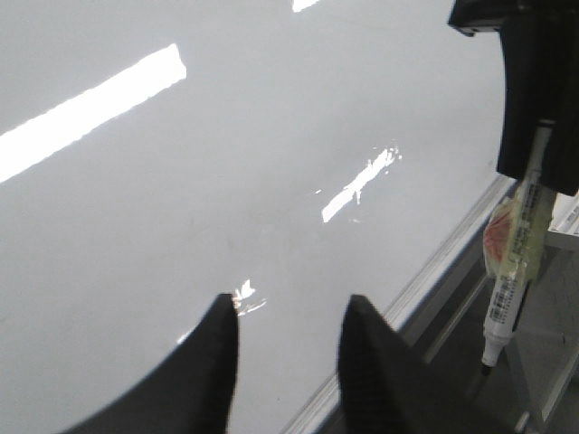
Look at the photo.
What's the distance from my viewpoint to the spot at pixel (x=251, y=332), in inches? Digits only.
13
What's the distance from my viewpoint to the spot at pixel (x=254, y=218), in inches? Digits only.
15
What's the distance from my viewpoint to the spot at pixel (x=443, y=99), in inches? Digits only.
20
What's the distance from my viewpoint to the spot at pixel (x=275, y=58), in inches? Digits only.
17
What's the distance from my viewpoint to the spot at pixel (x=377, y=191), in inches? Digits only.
17
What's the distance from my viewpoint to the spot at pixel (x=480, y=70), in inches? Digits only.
21
